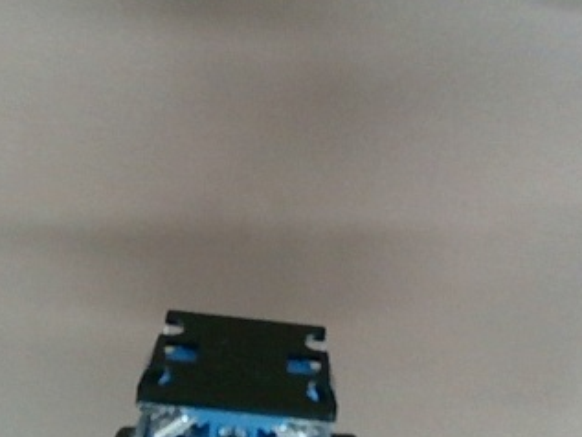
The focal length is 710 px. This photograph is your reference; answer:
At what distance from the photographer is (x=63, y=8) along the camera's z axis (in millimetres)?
195

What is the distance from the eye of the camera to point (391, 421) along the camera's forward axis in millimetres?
260

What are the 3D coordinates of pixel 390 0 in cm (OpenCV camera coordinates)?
(2.7, -6.0, 19.4)

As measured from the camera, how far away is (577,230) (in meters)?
0.225

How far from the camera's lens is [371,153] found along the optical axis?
0.214 meters

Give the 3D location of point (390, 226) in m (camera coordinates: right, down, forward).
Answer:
(0.031, 0.003, 0.225)

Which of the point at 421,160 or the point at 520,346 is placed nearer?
the point at 421,160

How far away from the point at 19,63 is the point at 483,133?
13.6cm

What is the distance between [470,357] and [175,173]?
12.0 centimetres

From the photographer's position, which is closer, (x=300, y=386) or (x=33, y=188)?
(x=300, y=386)

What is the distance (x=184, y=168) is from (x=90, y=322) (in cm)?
6.6

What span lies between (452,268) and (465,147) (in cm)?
4.2

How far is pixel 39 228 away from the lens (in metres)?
0.225

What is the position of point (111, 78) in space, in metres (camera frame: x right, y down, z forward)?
(-0.052, -0.040, 0.204)

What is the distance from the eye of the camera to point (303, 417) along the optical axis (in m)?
0.121

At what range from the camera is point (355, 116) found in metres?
0.209

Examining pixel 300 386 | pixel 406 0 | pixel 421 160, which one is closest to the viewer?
pixel 300 386

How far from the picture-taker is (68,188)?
0.219 meters

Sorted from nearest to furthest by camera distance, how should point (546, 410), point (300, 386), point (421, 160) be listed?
1. point (300, 386)
2. point (421, 160)
3. point (546, 410)

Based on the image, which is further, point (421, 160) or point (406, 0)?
point (421, 160)

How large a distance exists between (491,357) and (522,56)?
0.105 m

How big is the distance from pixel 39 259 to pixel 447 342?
139 millimetres

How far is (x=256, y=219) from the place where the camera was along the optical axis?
0.223 metres
